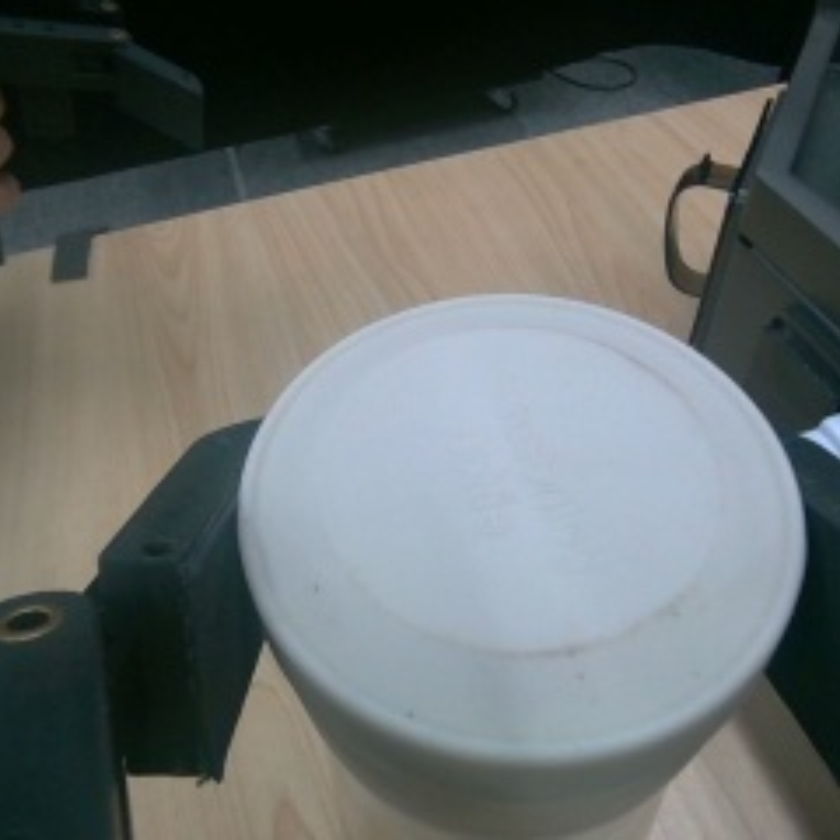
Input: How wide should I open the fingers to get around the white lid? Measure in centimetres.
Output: 5.8 cm.
